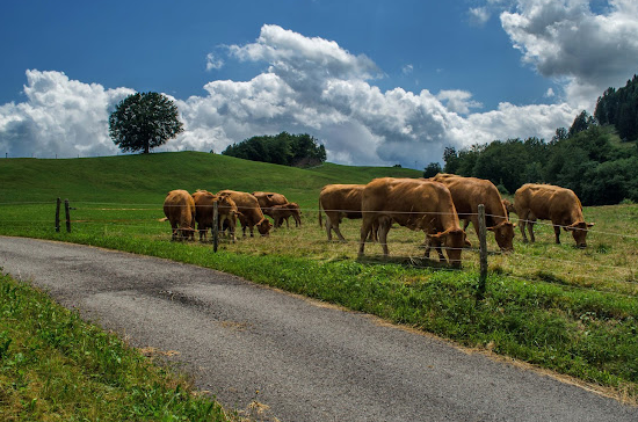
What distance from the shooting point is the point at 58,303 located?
8258mm

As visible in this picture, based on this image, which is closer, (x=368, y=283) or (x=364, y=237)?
(x=368, y=283)

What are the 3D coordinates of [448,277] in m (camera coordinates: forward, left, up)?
(9.18, -2.55, -1.32)

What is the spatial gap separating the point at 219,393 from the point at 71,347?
1.99 meters

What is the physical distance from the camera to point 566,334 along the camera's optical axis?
7.01m

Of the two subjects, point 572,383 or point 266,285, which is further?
point 266,285

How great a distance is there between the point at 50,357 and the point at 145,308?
9.50 ft

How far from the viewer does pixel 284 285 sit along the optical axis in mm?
10034

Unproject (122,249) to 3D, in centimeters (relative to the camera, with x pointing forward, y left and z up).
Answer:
(1512, 631, -125)

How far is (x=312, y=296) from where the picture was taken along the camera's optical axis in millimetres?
9470

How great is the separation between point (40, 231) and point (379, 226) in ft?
51.6

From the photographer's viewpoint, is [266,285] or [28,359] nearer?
[28,359]

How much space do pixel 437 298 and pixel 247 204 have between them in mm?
15755

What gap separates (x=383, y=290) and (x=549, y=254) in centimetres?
750

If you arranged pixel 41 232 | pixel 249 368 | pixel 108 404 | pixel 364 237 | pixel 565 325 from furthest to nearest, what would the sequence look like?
1. pixel 41 232
2. pixel 364 237
3. pixel 565 325
4. pixel 249 368
5. pixel 108 404

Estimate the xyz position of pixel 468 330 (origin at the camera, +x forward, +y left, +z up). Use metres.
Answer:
(7.45, -2.39, -1.93)

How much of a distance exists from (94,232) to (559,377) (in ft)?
61.3

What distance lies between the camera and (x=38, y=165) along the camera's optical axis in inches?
3047

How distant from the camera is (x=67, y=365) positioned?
5.19m

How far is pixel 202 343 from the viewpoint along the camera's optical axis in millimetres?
6622

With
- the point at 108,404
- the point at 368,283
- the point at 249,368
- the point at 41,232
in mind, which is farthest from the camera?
the point at 41,232

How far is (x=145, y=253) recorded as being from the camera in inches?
563

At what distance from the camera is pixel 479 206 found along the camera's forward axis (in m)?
9.12
